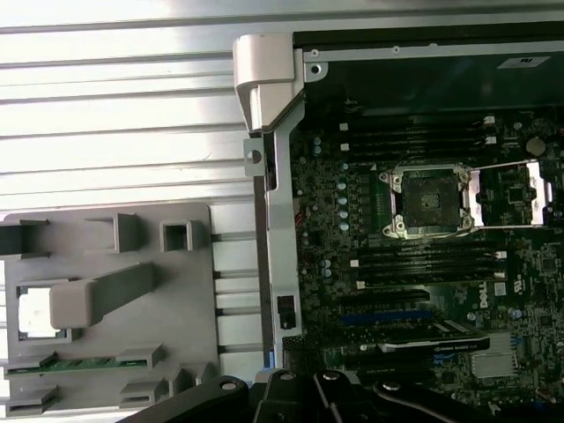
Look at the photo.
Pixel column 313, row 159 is two centimetres above the table.
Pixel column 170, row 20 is zero centimetres above the table.
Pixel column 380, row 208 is two centimetres above the table.
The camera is thirty-eight centimetres above the table.
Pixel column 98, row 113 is zero centimetres above the table.
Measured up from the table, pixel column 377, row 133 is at two centimetres.
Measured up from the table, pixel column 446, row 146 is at two centimetres.
